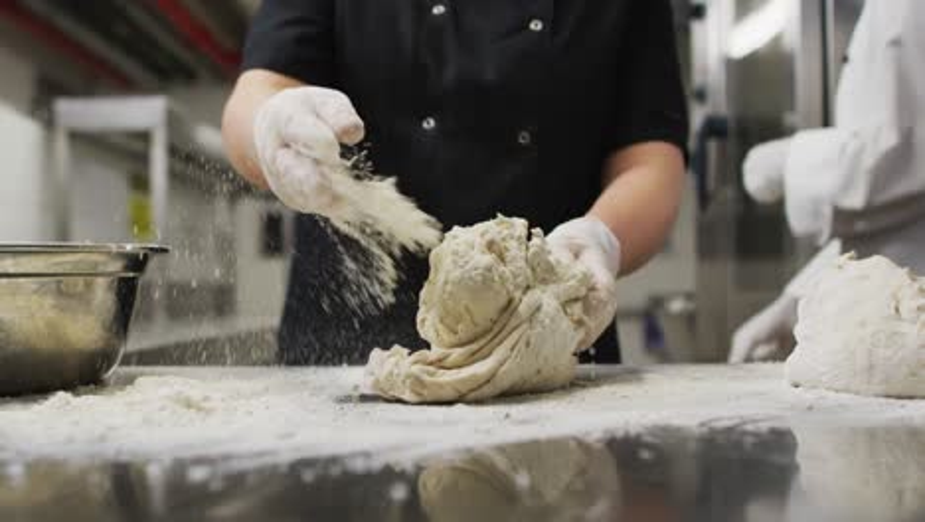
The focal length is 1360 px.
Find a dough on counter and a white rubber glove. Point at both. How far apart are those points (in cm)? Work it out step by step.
Dough on counter: at (489, 319), depth ~ 114.8 cm
White rubber glove: at (597, 263), depth ~ 125.8 cm
Gap in the image plane ~ 11.3 cm
Depth gap = 125.8 - 114.8 = 11.0 cm
Straight-line distance = sqrt(gap in the image plane**2 + depth gap**2) = sqrt(11.3**2 + 11.0**2) = 15.8 cm
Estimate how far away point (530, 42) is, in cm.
148.1
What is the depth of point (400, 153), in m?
1.501
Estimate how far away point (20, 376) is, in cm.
115.6
